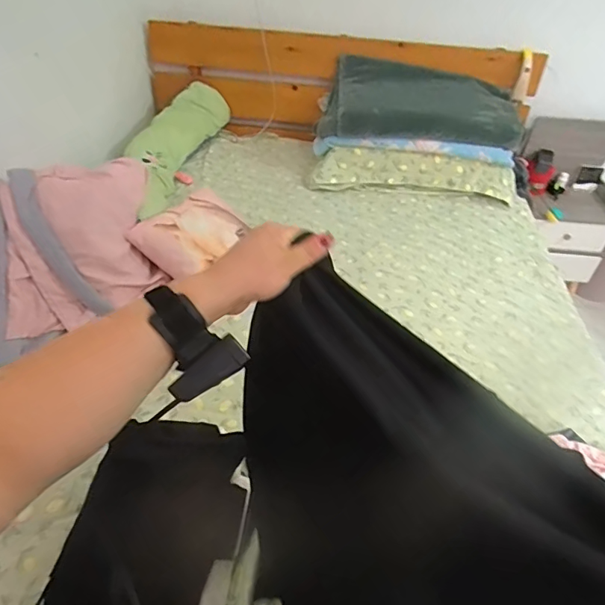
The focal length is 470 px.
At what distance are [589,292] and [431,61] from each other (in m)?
1.193

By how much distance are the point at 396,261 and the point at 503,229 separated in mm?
419

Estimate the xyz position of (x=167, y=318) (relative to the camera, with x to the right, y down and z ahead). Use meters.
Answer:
(-0.108, 0.013, 0.380)

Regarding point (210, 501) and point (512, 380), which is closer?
point (210, 501)

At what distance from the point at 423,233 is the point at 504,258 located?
0.818 feet

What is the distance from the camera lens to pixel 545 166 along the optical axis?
181.0cm

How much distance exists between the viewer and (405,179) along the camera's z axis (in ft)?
5.312

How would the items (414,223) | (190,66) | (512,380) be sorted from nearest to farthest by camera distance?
1. (512,380)
2. (414,223)
3. (190,66)

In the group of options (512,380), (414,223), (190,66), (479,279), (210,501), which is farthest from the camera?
(190,66)

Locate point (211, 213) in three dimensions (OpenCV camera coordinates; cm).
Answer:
(-23.6, -23.2, 123.0)

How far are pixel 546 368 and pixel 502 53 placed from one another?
1212 millimetres

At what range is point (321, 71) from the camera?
5.924 ft

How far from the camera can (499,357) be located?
1.098 meters

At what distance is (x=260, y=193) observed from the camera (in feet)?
5.226

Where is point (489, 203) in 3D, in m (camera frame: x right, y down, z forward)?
(0.639, -0.338, 1.612)

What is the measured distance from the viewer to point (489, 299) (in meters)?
1.257

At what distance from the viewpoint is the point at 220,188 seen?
62.56 inches

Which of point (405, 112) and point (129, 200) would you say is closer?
point (129, 200)

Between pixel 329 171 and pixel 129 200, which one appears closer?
pixel 129 200

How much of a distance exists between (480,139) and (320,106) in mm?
605

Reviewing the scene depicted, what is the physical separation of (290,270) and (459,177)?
1.343 m

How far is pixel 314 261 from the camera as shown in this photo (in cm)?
43.3

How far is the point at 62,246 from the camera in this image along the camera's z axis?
1085 mm
